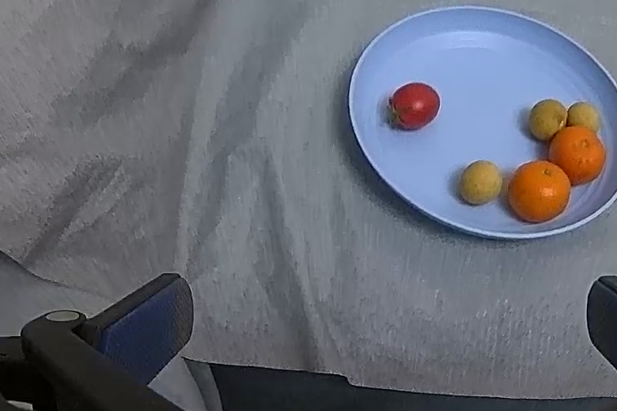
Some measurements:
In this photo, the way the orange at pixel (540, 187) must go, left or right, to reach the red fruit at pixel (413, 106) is left.
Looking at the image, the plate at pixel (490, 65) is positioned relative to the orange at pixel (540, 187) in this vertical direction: up.
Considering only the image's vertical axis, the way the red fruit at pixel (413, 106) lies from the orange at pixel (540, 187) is up.
